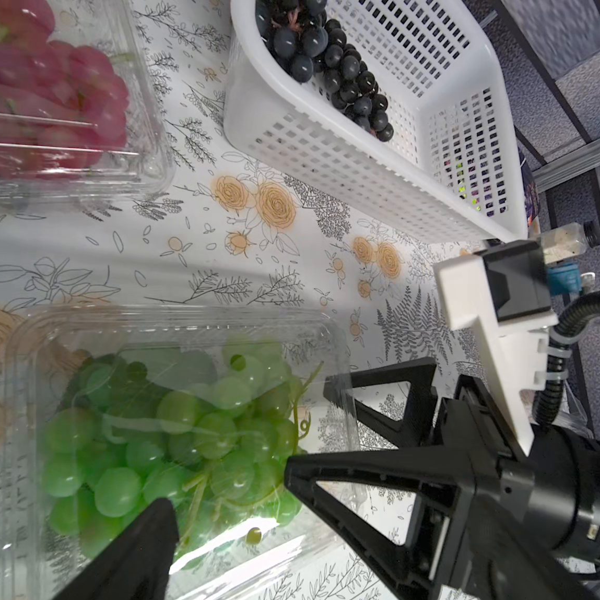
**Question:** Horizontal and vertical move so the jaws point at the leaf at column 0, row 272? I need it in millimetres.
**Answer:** 163 millimetres left, then 23 millimetres up.

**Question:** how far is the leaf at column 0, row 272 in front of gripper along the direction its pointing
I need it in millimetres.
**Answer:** Approximately 107 millimetres.

